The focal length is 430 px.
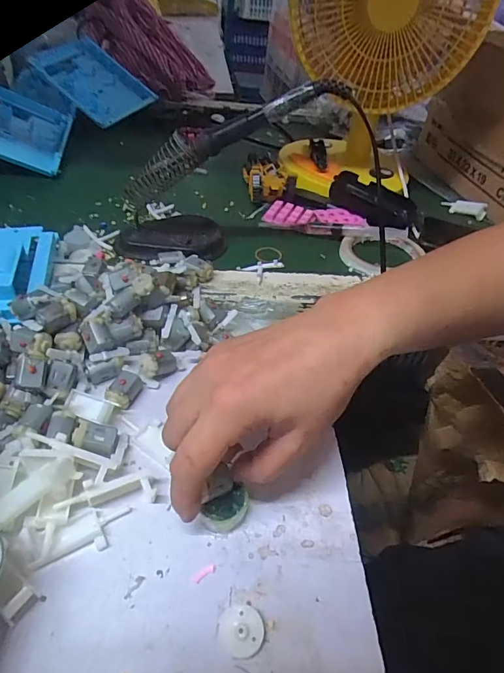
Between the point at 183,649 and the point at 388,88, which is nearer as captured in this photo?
the point at 183,649

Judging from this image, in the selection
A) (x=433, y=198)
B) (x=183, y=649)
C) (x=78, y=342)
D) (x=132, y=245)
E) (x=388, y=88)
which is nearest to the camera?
(x=183, y=649)

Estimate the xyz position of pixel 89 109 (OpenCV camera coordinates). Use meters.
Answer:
(-0.254, -0.354, 0.666)

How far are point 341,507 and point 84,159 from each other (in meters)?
0.580

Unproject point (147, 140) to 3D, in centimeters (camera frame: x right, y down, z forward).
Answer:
(-17.0, -32.0, 69.7)

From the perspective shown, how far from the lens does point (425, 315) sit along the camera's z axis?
10.09 inches

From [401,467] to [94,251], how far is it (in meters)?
0.691

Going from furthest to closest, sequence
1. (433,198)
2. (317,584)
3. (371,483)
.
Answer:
(371,483) > (433,198) > (317,584)

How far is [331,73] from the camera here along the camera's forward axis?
19.35 inches

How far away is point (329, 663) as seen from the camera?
221 millimetres

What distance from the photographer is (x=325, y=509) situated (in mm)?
279

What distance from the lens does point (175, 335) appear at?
351 millimetres

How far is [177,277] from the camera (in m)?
0.392

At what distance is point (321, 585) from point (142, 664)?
0.337 ft

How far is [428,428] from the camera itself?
567mm

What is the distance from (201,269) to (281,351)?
19.9 cm

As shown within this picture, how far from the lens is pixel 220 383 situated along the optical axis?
0.718 ft

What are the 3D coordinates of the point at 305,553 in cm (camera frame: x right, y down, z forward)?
(3.3, 13.2, 25.9)

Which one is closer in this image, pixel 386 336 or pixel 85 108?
pixel 386 336

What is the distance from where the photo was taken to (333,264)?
476 millimetres

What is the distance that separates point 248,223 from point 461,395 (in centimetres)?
33.0

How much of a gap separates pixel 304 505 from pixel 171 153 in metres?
0.317

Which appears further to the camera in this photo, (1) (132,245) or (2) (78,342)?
(1) (132,245)
